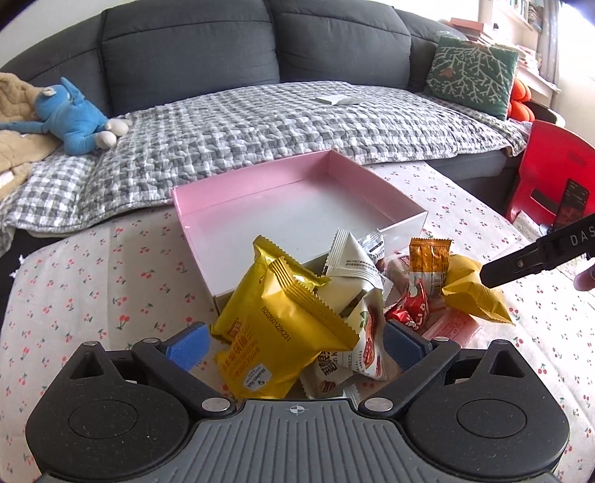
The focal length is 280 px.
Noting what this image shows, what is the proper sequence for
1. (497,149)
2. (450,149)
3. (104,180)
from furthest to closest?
(497,149) → (450,149) → (104,180)

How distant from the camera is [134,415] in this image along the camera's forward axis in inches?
1.82

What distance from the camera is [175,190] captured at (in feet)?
1.068

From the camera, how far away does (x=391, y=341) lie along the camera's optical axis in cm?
12.9

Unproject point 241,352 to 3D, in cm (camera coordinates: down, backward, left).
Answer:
(5.8, -15.9, 3.4)

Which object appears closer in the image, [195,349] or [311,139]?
[195,349]

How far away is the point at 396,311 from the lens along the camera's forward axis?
21.4 cm

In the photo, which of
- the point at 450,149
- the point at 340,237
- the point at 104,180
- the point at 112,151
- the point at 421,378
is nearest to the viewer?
the point at 421,378

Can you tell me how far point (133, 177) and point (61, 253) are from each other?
0.533 feet

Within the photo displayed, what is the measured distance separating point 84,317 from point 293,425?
0.296 meters

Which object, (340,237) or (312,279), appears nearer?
(312,279)

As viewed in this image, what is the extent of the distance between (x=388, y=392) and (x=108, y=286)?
31.5 cm

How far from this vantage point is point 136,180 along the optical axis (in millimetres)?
355

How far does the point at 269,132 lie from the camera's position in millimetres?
430

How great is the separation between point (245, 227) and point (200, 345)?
220 mm

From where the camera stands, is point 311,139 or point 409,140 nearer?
point 311,139

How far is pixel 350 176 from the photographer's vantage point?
1.303 feet

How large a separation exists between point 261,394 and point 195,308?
0.128 m

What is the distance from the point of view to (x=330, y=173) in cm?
43.2

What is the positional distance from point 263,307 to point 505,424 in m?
0.134

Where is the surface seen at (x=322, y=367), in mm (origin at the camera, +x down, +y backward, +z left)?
(75, -178, -16)

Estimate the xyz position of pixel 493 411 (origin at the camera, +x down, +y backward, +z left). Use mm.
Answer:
(35, -44, -45)

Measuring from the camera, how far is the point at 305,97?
602 millimetres
